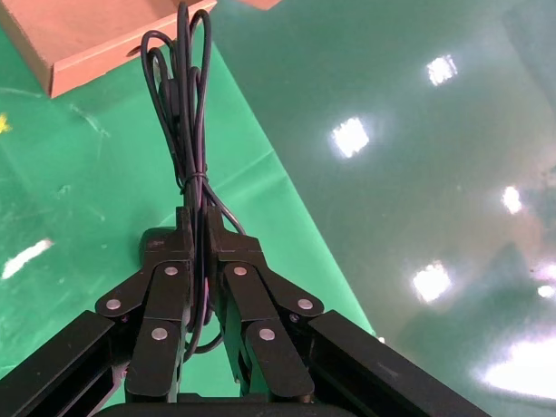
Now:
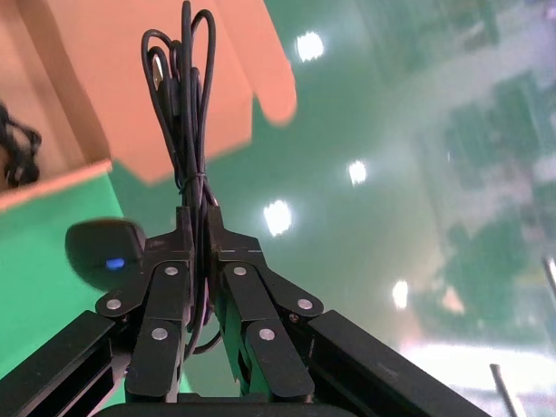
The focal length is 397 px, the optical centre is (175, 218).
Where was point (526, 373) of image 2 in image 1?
out of view
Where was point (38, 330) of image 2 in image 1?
[163, 206]
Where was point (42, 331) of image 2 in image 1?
[167, 207]
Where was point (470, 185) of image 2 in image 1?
out of view
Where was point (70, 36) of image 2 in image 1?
out of view
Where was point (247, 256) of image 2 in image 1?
on the gripper
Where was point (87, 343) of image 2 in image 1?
on the gripper
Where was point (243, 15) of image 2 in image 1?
out of view
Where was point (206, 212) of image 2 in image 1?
on the gripper
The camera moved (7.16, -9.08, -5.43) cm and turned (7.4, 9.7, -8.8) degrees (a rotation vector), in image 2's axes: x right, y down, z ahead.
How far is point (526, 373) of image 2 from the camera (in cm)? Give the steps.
In image 1: out of view, so can't triangulate
Estimated depth ≈ 154.8 cm
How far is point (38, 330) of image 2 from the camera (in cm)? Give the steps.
In image 1: (163, 206)
Lens distortion: small
Without the rotation = (163, 206) rotated by (-7.4, -9.7, 8.8) degrees = (93, 251)
Shift in y = 251 - 330 = -79 px
Pixels from centre = 251 - 218 = 33 px
Depth = (focal length × move down - pixels from centre × move ahead) / shift = (397 × (-9.08) - 33 × (-5.43)) / (-79) = (-3604.76 - (-179.19)) / (-79) = -3425.57 / (-79) = 43.4 cm
